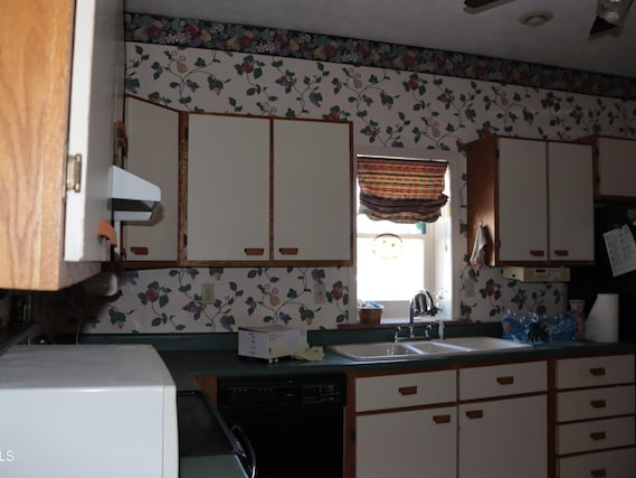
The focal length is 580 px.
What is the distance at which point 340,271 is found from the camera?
3329 mm

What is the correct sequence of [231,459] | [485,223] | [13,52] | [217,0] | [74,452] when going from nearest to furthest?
1. [13,52]
2. [74,452]
3. [231,459]
4. [217,0]
5. [485,223]

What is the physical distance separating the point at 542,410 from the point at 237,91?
240 cm

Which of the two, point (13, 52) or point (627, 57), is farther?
point (627, 57)

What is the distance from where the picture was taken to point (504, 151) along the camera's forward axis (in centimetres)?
342

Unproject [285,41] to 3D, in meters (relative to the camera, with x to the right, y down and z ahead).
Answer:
(-0.18, -1.12, 3.29)

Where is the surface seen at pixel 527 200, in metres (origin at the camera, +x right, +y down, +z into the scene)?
(1.24, -0.23, 3.45)

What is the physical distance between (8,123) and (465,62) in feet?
11.1

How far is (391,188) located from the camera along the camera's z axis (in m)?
3.51

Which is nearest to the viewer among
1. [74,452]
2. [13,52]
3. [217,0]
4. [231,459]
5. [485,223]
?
[13,52]

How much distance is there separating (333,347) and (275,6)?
1.80 m

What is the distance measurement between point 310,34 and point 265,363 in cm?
189

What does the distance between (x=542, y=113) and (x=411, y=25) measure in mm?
1241

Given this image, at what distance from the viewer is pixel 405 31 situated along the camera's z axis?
10.9 ft

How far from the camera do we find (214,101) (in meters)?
3.17

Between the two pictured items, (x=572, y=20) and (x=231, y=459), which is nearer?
(x=231, y=459)

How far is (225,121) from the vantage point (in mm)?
2856

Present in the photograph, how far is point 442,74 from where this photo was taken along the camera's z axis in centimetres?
362

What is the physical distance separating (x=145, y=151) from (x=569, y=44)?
8.47ft

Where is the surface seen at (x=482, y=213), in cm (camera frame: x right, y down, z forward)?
(99, -15, 350)

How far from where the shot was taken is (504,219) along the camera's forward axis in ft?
11.1

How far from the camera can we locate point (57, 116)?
0.71 metres

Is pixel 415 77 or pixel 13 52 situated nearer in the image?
pixel 13 52
